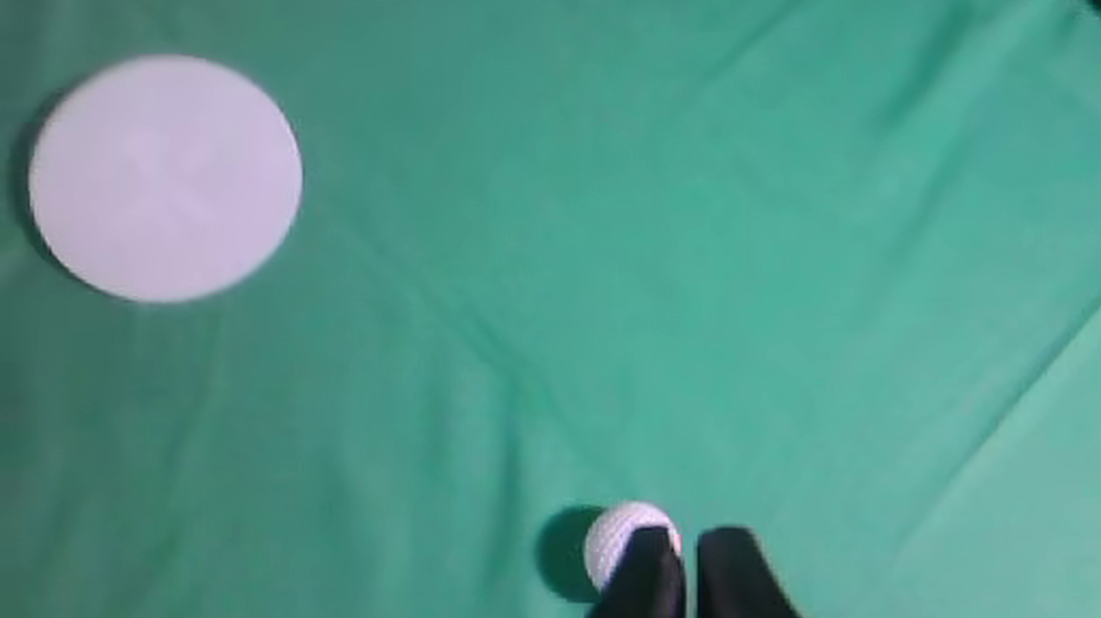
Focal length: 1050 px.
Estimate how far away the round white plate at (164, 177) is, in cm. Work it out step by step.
Actual size ≈ 13.0 cm
Edges: (31, 179), (301, 179)
Size in the image = 301 − 31 = 270 px
Distance from the camera = focal length × actual size ÷ size in the image = 1050 × 13.0 ÷ 270 = 50.6 cm
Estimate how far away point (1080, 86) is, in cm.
60.5
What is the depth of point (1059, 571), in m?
0.493
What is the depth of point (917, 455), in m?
0.512
